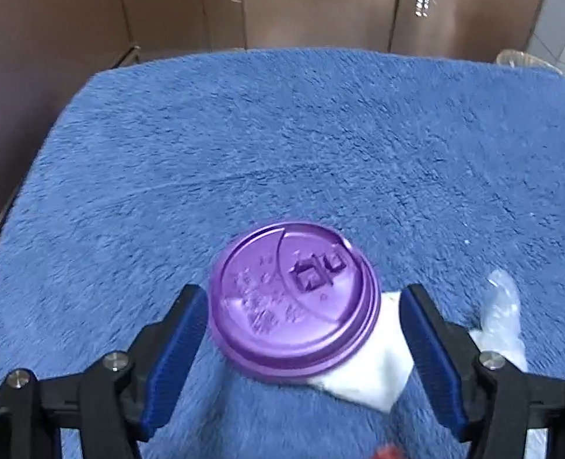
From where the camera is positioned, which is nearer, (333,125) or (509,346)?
(509,346)

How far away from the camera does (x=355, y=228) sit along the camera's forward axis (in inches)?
8.02

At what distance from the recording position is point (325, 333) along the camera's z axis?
0.478 ft

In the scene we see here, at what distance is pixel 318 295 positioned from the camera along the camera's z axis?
6.12 inches

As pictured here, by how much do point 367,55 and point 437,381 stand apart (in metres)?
0.304

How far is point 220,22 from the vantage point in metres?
0.764

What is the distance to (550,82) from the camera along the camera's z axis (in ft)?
0.974

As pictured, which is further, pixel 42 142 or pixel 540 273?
pixel 42 142

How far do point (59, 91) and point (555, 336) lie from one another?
47.3 cm

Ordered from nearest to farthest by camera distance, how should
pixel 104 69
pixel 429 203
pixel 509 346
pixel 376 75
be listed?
pixel 509 346 → pixel 429 203 → pixel 376 75 → pixel 104 69

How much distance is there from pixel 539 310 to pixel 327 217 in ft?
0.465

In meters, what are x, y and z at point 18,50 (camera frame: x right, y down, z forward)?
(-0.247, -0.154, 0.231)

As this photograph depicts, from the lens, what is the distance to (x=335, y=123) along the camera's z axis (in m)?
0.253

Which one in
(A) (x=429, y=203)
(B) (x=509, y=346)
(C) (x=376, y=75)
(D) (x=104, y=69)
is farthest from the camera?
(D) (x=104, y=69)

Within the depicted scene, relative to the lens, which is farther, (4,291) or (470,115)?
(470,115)

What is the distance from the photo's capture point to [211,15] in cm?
70.0

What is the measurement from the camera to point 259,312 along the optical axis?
0.503 ft

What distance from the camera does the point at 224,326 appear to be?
15.2cm

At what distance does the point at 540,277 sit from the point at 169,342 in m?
0.208

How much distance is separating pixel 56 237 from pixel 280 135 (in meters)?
0.171

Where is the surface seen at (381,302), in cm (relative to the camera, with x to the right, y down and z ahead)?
(4.8, 3.6, 16.7)

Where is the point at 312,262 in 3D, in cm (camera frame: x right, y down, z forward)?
(1.4, 1.5, 16.6)

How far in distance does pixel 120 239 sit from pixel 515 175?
0.275m
